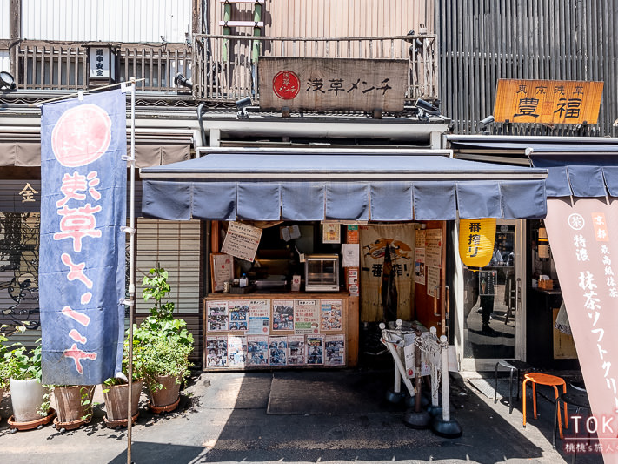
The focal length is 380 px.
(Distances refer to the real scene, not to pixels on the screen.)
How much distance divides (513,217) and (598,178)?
1796 mm

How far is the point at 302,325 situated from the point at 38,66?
6947 millimetres

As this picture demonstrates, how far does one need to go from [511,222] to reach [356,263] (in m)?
3.05

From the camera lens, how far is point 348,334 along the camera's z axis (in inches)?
275

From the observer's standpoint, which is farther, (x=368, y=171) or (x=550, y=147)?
(x=550, y=147)

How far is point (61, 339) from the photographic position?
379 cm

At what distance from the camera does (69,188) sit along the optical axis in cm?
387

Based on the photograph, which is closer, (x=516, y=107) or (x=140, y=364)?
(x=140, y=364)

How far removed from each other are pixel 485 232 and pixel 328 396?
337 centimetres

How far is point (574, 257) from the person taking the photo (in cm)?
444

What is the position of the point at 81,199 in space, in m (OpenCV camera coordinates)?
(-2.24, -0.32, 3.83)

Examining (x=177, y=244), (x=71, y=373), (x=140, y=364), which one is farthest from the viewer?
(x=177, y=244)

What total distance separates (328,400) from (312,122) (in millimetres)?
4495

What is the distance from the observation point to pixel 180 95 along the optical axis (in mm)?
7260

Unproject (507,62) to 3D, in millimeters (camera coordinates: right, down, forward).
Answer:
(4070, -3474, 7725)

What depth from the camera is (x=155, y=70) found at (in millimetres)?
7439

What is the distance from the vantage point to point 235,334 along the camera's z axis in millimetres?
6881

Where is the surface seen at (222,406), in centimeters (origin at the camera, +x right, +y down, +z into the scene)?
(-127, 256, 565)

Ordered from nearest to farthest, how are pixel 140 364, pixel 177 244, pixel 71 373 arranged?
pixel 71 373
pixel 140 364
pixel 177 244

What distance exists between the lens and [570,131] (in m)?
7.53

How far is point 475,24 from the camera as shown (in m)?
7.71

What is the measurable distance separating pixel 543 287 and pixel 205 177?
6260mm
